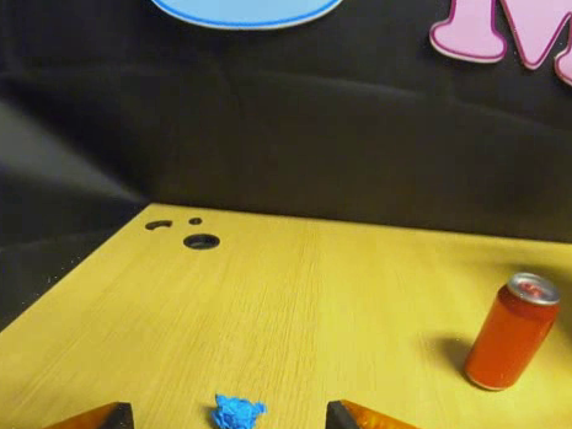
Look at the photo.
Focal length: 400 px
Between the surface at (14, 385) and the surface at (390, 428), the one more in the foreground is the surface at (390, 428).
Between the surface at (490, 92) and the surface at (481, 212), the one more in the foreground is the surface at (490, 92).
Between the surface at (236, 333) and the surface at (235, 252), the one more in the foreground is the surface at (236, 333).
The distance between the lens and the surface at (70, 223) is 63 centimeters.
